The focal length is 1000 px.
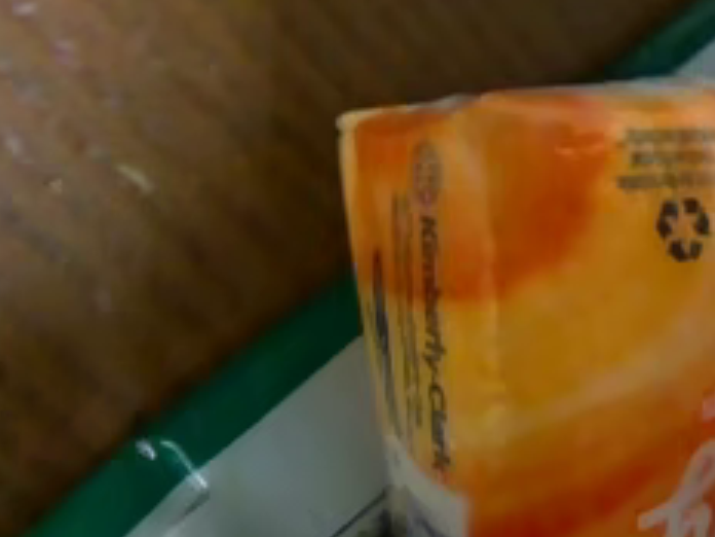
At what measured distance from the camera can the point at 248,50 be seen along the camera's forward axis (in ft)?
0.310

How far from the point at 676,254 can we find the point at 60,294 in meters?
0.054

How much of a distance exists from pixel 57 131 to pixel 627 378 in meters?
0.053

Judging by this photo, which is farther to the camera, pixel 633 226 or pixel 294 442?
pixel 294 442

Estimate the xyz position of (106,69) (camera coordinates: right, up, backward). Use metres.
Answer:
(-0.021, 0.017, -0.092)

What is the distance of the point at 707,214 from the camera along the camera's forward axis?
6.7cm

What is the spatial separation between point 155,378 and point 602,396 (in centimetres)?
4.5

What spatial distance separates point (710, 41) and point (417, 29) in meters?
0.032

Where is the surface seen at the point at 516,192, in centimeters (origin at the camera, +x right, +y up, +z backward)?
(1.0, 0.5, -6.3)

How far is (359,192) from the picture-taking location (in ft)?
0.242

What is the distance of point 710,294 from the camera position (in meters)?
0.069

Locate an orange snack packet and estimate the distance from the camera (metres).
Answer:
[651,381], 0.069 metres

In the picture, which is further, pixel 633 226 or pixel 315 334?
pixel 315 334

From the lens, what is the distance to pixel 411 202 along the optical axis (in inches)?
2.64

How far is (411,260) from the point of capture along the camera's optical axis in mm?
68

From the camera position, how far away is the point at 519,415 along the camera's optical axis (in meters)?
0.067

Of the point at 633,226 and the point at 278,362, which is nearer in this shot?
the point at 633,226

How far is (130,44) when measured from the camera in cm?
9.2
